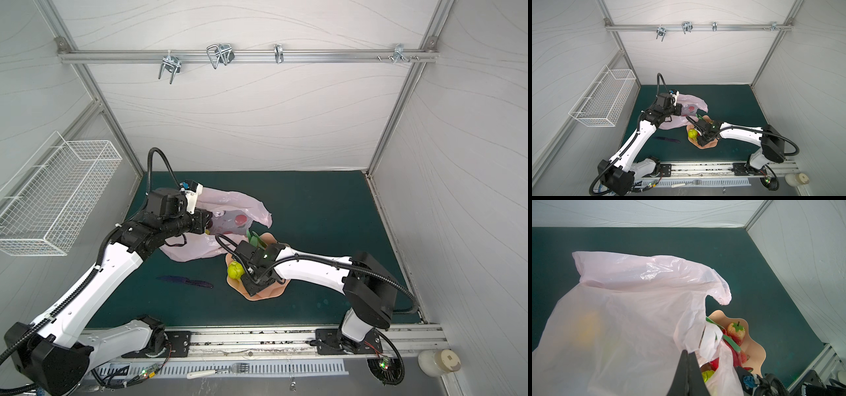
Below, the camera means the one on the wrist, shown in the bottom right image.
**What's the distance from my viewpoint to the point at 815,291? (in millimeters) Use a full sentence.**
The camera sees the point at 815,291 at a depth of 520 mm.

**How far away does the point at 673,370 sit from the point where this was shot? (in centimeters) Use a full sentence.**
Seen from the camera, the point at 673,370 lies at a depth of 22.3 cm.

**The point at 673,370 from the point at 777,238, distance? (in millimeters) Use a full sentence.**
The point at 673,370 and the point at 777,238 are 786 mm apart.

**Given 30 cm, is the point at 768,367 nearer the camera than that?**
No.

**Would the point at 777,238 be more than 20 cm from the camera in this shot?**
Yes.

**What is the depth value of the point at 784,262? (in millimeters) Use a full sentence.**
In camera coordinates, the point at 784,262 has a depth of 603 mm.

